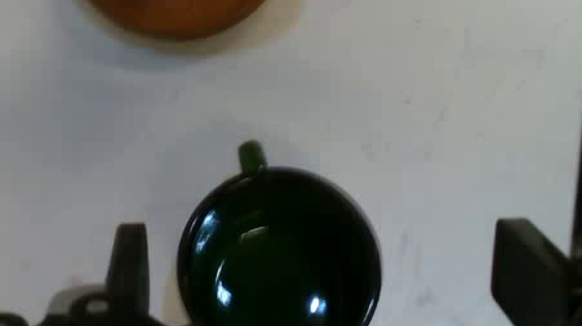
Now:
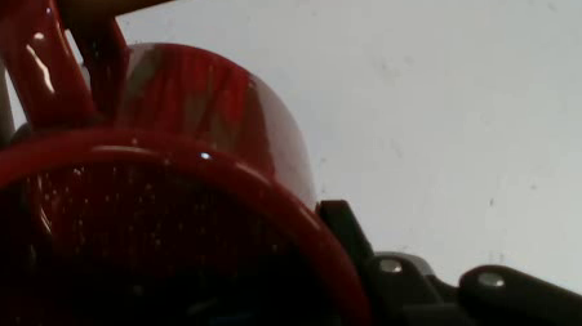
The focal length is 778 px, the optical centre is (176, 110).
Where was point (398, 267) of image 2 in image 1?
on the gripper
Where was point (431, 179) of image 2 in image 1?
out of view
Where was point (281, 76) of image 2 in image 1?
out of view
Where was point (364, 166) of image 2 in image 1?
out of view
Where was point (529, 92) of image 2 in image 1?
out of view
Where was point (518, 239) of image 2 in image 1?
out of view
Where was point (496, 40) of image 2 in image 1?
out of view
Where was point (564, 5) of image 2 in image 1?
out of view
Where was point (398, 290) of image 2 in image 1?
on the gripper
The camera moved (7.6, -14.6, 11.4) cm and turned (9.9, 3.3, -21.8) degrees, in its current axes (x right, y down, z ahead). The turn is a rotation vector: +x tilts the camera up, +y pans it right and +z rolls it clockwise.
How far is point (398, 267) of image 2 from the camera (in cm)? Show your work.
Match in image 1: it moves with the camera, so can't triangulate
Depth by eye ≈ 13.8 cm
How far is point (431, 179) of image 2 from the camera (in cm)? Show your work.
Match in image 1: out of view, so can't triangulate
Depth by eye ≈ 47.7 cm
